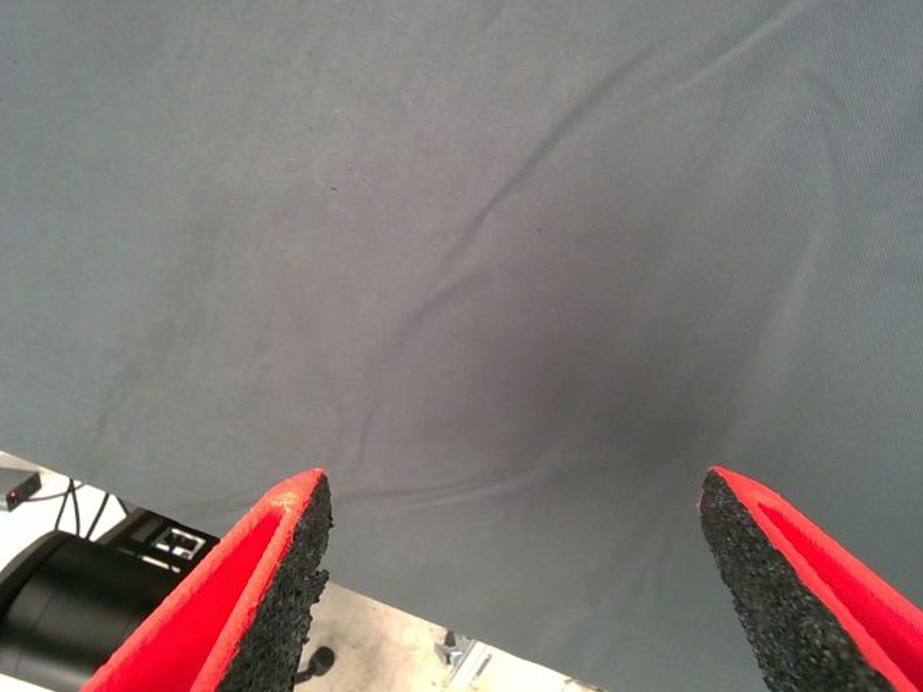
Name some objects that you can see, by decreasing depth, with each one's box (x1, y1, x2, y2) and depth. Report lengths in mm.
black cylinder: [0, 532, 176, 692]; 480 mm
gray cloth: [0, 0, 923, 692]; 234 mm

